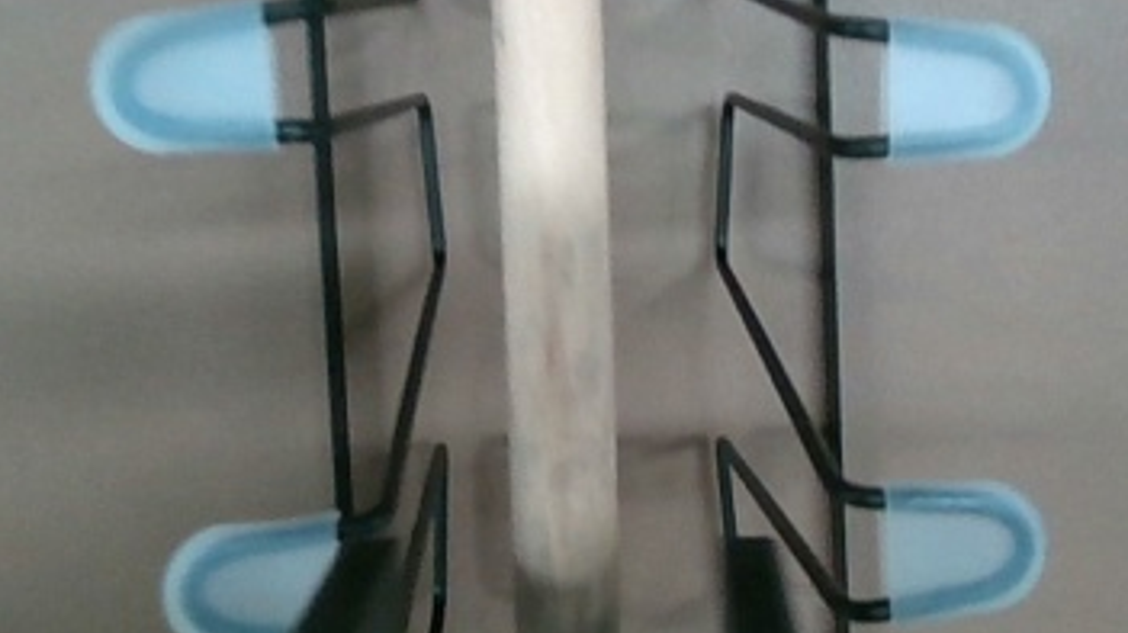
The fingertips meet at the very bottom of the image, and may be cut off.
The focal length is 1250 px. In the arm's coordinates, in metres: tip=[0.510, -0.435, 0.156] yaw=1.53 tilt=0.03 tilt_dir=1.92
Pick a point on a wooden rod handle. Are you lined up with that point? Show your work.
Wooden rod handle: at (547, 152)
Where the gripper would land: (564, 576)
Gap right in the picture ≈ 0.000 m
Gap up in the picture ≈ 0.059 m
Picture right, in the arm's axes = (cos(yaw), sin(yaw)) = (cos(1.53), sin(1.53)) = (0.041, 0.999)
Picture up, in the arm's axes = (-sin(yaw), cos(yaw)) = (-0.999, 0.041)
Move = gap right * picture right + gap up * picture up = 0.000 * (0.041, 0.999) + 0.059 * (-0.999, 0.041) = (-0.059, 0.002) m
New position = tip + move = (0.510, -0.435) + (-0.059, 0.002) = (0.451, -0.433) m
Distance to move = sqrt((-0.059)^2 + 0.002^2) = 0.059 m
Lined up (within 0.02 m)? 0.059 >= 0.02, so no
